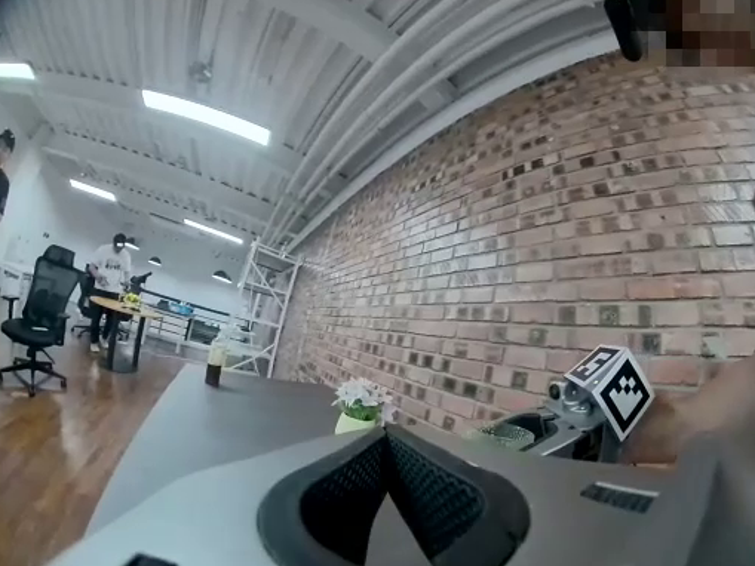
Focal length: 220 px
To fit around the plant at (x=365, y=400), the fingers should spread 12.7 centimeters.
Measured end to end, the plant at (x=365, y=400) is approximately 18.3 centimeters.
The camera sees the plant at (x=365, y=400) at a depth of 65.2 centimeters.
